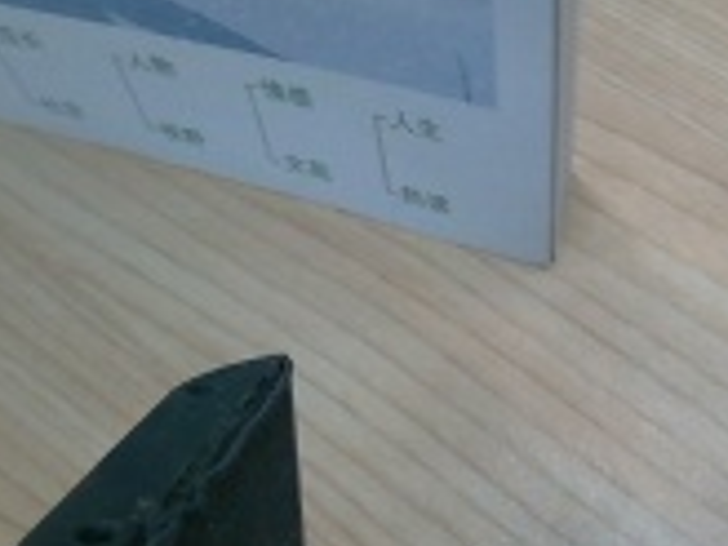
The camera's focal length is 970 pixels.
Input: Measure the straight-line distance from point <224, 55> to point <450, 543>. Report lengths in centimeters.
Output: Estimated: 7.6 centimeters.
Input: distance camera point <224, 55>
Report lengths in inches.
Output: I'd estimate 5.7 inches.
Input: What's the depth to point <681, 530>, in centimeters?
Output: Somewhere near 12.2 centimeters.
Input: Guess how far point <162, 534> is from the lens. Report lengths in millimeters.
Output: It's 69 millimeters away.
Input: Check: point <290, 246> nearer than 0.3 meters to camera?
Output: yes
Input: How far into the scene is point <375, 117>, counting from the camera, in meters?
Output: That's 0.141 meters.
